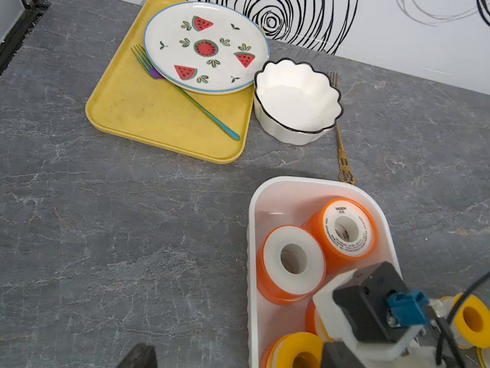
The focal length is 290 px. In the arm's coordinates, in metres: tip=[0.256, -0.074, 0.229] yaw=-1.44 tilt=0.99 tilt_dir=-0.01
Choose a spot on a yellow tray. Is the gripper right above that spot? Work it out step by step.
Yellow tray: pixel (136, 108)
Where the gripper would land: (191, 359)
Gap right in the picture ~ -0.101 m
Gap up in the picture ~ 0.299 m
Picture right, in the arm's axes = (cos(yaw), sin(yaw)) = (cos(-1.44), sin(-1.44)) = (0.130, -0.991)
Picture up, in the arm's axes = (-sin(yaw), cos(yaw)) = (0.991, 0.130)
Move = gap right * picture right + gap up * picture up = -0.101 * (0.130, -0.991) + 0.299 * (0.991, 0.130) = (0.283, 0.139) m
New position = tip + move = (0.256, -0.074) + (0.283, 0.139) = (0.539, 0.065) m
Distance to move = sqrt(0.283**2 + 0.139**2) = 0.315 m
Lined up (within 0.02 m)? 0.315 >= 0.02, so no
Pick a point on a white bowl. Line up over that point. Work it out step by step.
White bowl: pixel (298, 108)
Where the gripper would land: (191, 359)
Gap right in the picture ~ 0.147 m
Gap up in the picture ~ 0.336 m
Picture right, in the arm's axes = (cos(yaw), sin(yaw)) = (cos(-1.44), sin(-1.44)) = (0.130, -0.991)
Picture up, in the arm's axes = (-sin(yaw), cos(yaw)) = (0.991, 0.130)
Move = gap right * picture right + gap up * picture up = 0.147 * (0.130, -0.991) + 0.336 * (0.991, 0.130) = (0.352, -0.102) m
New position = tip + move = (0.256, -0.074) + (0.352, -0.102) = (0.608, -0.176) m
Distance to move = sqrt(0.352**2 + (-0.102)**2) = 0.366 m
Lined up to begin with (within 0.02 m)? 0.366 >= 0.02, so no
